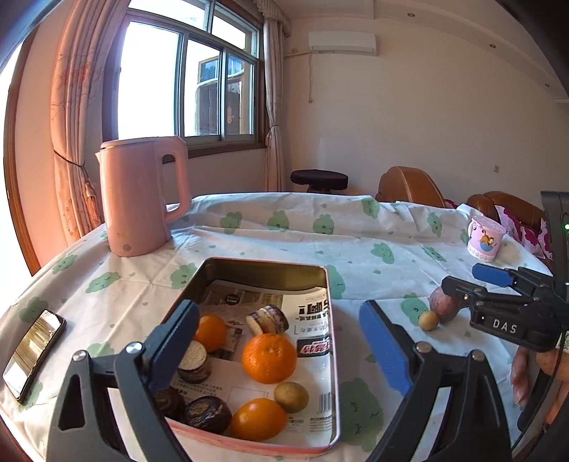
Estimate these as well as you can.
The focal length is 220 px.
Prompt: dist the reddish-purple fruit located at (x=443, y=306) to the pink kettle located at (x=141, y=195) in mm? Roughly is fine. Return JSON.
Response: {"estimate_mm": 477}

Prompt: Depth to the small yellow-brown fruit located at (x=429, y=320), please. Report lengths in mm. Roughly is fine. Return JSON.
Response: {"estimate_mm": 194}

Prompt: Of the reddish-purple fruit located at (x=443, y=306) and the pink kettle located at (x=141, y=195), which is a longer way from the camera? Return JSON.
Response: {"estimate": "pink kettle"}

Prompt: Which one is deeper in the image, the point at (x=377, y=133) or the small brownish fruit located at (x=291, y=397)? Return JSON.
Response: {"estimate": "point at (x=377, y=133)"}

Prompt: What's the z-distance of the point at (x=190, y=126) from the camera in mm? Roughly is fine. Return JSON.
Response: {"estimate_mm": 1349}

Prompt: Find the depth of the point at (x=426, y=101). Report lengths in mm. Roughly is fine. Return JSON.
Response: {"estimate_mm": 1613}

Prompt: How much further from the lens than the point at (x=267, y=341) is the point at (x=294, y=249) in mm? Roughly is fine. Return JSON.
Response: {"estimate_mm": 208}

